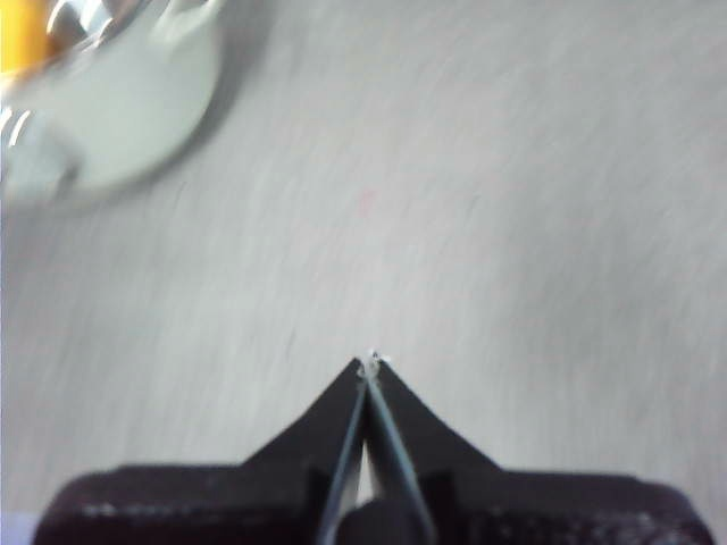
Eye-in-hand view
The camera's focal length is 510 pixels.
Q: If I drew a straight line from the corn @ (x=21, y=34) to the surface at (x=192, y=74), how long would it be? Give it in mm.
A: Around 124 millimetres
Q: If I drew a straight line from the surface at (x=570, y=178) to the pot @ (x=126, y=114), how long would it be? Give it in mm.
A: Around 350 millimetres
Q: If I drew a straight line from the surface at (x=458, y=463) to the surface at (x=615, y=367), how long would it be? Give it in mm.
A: Around 339 millimetres
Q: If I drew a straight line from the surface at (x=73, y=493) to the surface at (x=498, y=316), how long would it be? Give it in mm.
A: Around 361 millimetres
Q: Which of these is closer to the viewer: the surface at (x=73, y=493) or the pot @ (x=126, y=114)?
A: The surface at (x=73, y=493)
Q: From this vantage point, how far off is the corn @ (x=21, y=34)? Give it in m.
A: Around 0.375 metres
